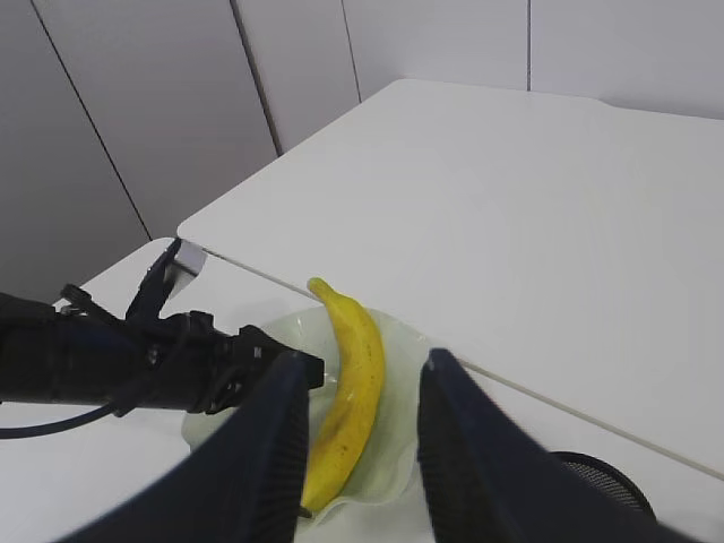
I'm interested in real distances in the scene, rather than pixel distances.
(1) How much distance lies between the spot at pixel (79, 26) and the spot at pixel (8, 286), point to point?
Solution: about 1.9 feet
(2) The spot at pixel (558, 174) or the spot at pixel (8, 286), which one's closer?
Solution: the spot at pixel (558, 174)
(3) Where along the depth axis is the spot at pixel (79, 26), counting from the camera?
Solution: about 4.0 feet
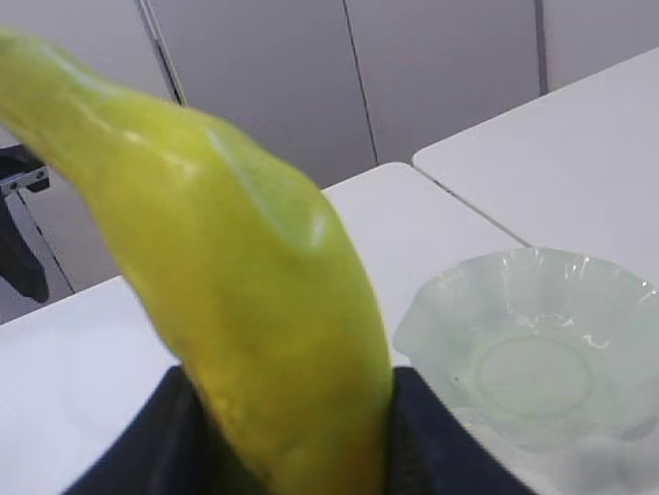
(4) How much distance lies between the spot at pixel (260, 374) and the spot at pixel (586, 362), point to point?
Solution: about 1.8 feet
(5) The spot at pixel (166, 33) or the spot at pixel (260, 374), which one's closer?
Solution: the spot at pixel (260, 374)
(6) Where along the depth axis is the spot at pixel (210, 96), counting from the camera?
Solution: about 4.5 feet
